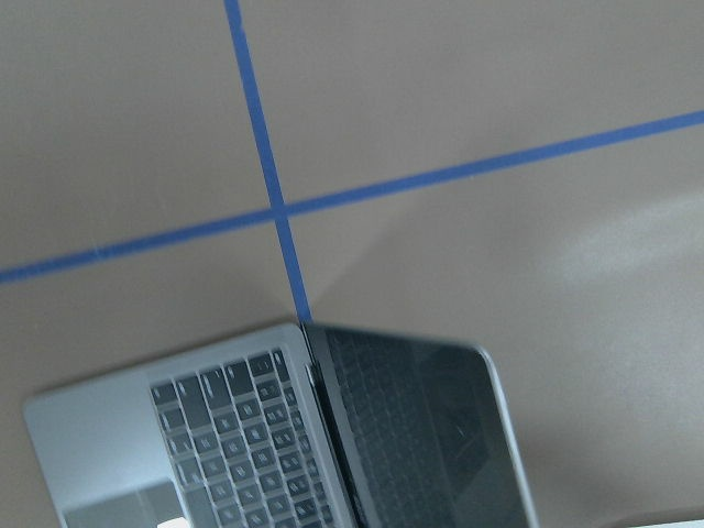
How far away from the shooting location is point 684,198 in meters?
0.420

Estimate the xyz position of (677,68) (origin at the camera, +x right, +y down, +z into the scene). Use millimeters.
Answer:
(264, -161, 413)

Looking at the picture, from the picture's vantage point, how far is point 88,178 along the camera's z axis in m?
0.379

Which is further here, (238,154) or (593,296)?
(593,296)

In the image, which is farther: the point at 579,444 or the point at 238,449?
the point at 579,444

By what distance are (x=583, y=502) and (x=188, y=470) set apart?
31.8 cm

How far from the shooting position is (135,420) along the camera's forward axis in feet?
1.255

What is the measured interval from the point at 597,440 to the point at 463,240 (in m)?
0.200

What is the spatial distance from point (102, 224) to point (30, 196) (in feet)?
0.184

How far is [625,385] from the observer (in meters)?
0.419

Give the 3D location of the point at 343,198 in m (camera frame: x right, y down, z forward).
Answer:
(-0.006, -0.052, 0.395)

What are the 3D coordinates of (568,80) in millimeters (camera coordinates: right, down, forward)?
(172, -148, 406)

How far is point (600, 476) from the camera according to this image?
0.419 m

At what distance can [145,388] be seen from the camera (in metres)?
0.385

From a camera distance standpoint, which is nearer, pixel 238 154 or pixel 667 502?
pixel 238 154

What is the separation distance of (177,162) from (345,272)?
0.152 m

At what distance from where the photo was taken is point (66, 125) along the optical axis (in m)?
0.377

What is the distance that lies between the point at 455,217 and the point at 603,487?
10.05 inches

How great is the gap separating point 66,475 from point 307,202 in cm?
27.2

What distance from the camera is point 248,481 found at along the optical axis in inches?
15.18

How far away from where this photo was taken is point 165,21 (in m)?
0.380
